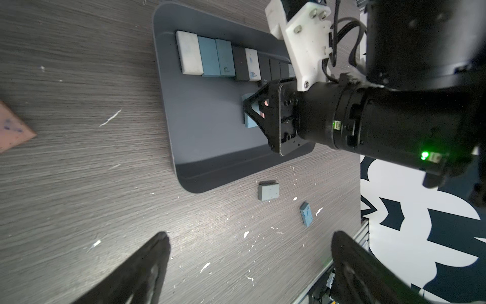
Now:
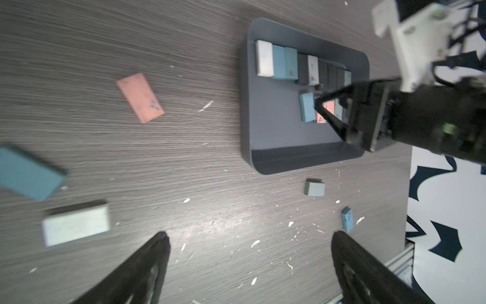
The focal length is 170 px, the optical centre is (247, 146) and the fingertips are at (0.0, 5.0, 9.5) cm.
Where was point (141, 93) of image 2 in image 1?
out of view
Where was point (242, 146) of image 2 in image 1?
[171, 161]
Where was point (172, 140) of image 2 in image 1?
[59, 170]
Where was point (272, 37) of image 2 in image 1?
[195, 27]
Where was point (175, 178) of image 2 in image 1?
[73, 219]
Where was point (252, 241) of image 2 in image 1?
[201, 265]
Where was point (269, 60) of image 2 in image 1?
[196, 55]
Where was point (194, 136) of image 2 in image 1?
[97, 158]
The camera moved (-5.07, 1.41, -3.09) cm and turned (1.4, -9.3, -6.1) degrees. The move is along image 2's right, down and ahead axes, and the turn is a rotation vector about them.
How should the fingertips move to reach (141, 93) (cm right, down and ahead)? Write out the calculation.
Same point in image 1: out of view, so can't triangulate
Depth by eye ≈ 17.9 cm
Right of the camera ≈ -11.2 cm
Down from the camera ≈ -5.2 cm
From the fingertips = (right, down, depth) − fingertips = (-11.2, -5.2, 17.9) − (0.0, 5.0, 9.5) = (-11.2, -10.2, 8.4) cm
Between the fingers? no
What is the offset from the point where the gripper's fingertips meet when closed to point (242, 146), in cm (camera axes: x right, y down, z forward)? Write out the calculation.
Same point in image 1: (171, 161)
Lens distortion: small
Corrected for the turn = (171, 161) rotated by (-1.4, 9.3, 6.1) degrees = (201, 158)
Shift in x = 201 − 242 = -41 px
Pixels from centre = 201 − 247 = -46 px
Depth = (focal length × move right − pixels from centre × move ahead) ÷ shift = (170 × (-5.07) − (-46) × (-3.09)) ÷ (-41) = (-861.9 − 142.14) ÷ (-41) = -1004.04 ÷ (-41) = 24.5 cm
Right of the camera = (x − centre x) × depth ÷ focal length = (242 − 247) × 24.5 ÷ 170 = -0.7 cm
Down from the camera = (y − centre y) × depth ÷ focal length = (146 − 146) × 24.5 ÷ 170 = 0.0 cm
From the fingertips = (right, down, depth) − fingertips = (-0.7, 0.0, 24.5) − (0.0, 5.0, 9.5) = (-0.7, -5.0, 15.0) cm
Between the fingers? no
